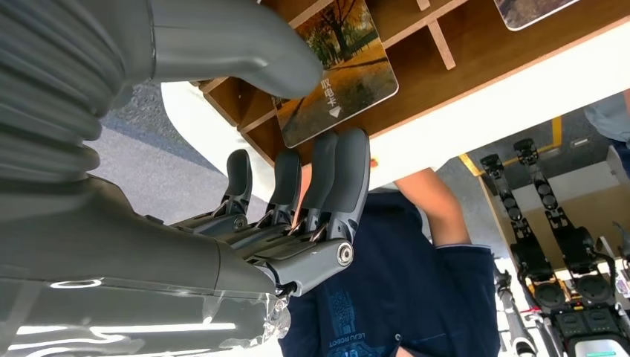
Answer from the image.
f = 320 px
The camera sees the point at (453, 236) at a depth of 74.1 cm.
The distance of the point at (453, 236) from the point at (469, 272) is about 8.6 cm.
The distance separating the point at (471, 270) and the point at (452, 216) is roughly 12.5 cm.
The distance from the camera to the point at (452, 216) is 74.2 cm.
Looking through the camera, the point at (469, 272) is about 70.4 cm away.
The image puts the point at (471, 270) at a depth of 70.4 cm.
